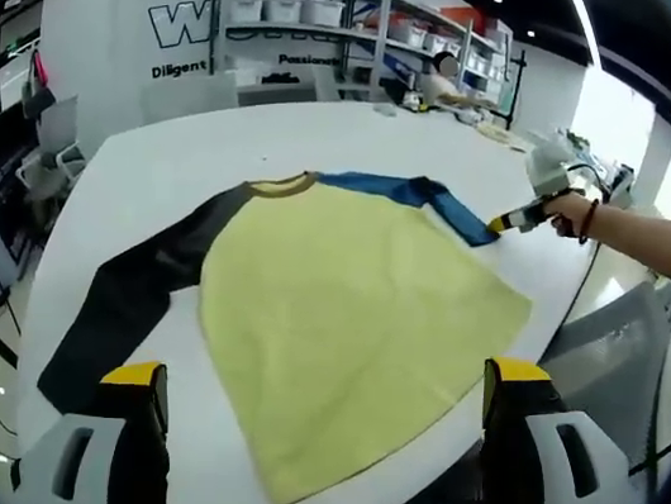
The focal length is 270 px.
Q: Compute the depth of the spot at pixel (227, 375) in camera coordinates. Round it.
A: 8 inches
Q: Okay, the spot at pixel (434, 184) versus the spot at pixel (486, 291): which one's closer to the camera?
A: the spot at pixel (486, 291)
Q: What's the camera's distance to the spot at pixel (180, 181)? Round it.
A: 17 inches
Q: With the spot at pixel (298, 243) as zero, what's the depth of the spot at pixel (293, 43)? Round it.
A: 72 inches
Q: Say the depth of the spot at pixel (109, 364). Round it.
A: 7 inches
Q: Using depth, how far is the spot at pixel (109, 364) from the spot at pixel (434, 184)? Round it.
A: 23 inches
